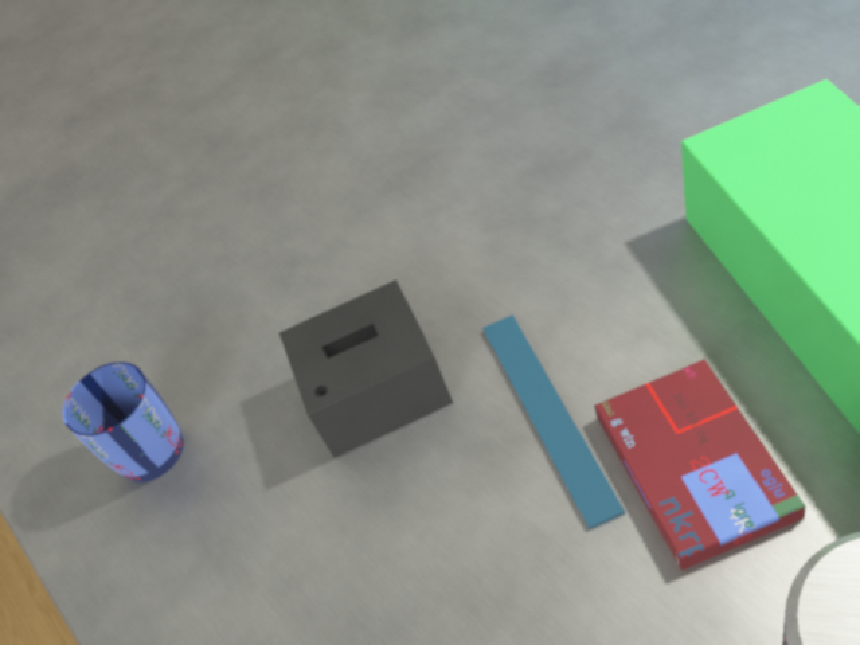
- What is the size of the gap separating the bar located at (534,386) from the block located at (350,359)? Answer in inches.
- 1.4 inches.
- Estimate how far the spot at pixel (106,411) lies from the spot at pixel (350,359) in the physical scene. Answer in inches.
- 6.2 inches.
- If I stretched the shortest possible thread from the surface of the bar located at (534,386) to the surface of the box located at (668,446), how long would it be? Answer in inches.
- 0.4 inches.
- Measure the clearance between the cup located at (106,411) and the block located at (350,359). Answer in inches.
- 3.0 inches.
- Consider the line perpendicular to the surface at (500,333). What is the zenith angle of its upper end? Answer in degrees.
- 0 deg.
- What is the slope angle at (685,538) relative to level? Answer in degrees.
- 0 deg.
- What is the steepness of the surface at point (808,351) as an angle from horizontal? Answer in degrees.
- 90 deg.
